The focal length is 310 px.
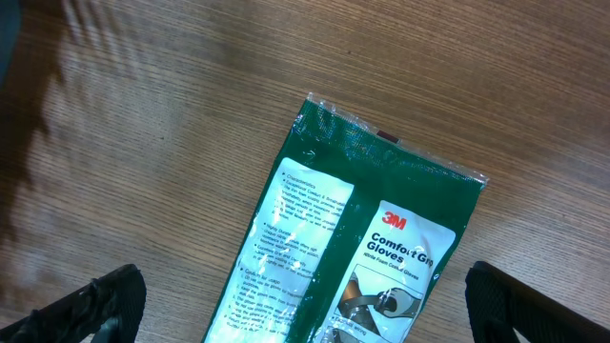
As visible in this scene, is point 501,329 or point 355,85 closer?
point 501,329

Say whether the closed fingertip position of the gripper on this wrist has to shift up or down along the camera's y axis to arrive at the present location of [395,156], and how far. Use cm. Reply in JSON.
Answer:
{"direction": "up", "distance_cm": 4.5}

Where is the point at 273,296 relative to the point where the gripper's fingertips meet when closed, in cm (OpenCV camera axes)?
(-2.1, 4.9, 11.0)

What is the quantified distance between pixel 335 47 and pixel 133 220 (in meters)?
0.184

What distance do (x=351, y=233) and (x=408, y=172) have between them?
58 mm

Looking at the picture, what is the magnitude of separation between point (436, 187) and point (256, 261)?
133 mm

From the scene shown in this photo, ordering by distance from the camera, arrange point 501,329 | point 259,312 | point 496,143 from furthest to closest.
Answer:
point 496,143 → point 259,312 → point 501,329

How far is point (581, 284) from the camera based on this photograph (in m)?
0.233

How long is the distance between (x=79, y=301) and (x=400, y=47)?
0.741 ft

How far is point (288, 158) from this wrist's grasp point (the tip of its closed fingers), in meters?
0.122

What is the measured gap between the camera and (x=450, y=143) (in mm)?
224

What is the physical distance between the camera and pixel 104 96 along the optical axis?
0.683 feet

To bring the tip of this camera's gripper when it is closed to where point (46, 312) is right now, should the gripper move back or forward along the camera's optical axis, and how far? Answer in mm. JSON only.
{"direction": "back", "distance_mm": 30}

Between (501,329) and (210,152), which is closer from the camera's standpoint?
(501,329)

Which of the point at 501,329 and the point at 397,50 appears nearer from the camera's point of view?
the point at 501,329

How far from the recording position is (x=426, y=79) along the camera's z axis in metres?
0.222

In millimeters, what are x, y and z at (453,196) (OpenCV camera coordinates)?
(103, 17, 215)

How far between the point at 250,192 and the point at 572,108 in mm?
247

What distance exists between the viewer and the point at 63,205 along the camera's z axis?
0.682 ft

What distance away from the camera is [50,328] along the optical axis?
6.1 cm

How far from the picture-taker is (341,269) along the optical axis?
0.208 m

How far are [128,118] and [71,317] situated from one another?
17.4 cm

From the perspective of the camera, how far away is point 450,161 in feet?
0.736

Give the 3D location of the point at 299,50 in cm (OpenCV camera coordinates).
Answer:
(-0.4, -8.5, 21.6)

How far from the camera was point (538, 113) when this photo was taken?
0.228 m

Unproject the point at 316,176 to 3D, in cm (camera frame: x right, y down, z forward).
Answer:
(0.7, 0.3, 20.8)

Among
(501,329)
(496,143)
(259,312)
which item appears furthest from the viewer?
(496,143)
